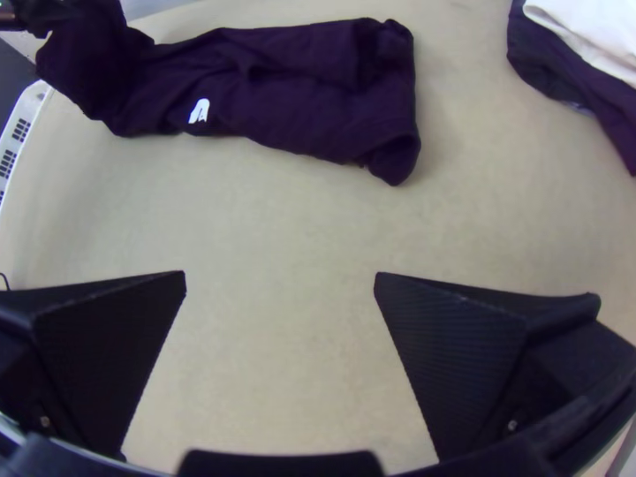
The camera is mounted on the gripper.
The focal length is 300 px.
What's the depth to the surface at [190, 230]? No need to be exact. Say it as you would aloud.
Thirty centimetres.
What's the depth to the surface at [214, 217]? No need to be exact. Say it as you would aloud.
Twenty-nine centimetres.
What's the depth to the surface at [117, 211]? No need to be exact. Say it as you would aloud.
Thirty-three centimetres.
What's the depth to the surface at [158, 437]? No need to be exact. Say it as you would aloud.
Twenty-five centimetres.
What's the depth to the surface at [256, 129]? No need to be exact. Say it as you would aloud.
Twenty-seven centimetres.
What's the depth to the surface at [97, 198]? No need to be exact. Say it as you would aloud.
Thirty-four centimetres.
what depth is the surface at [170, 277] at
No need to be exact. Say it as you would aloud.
Nine centimetres.
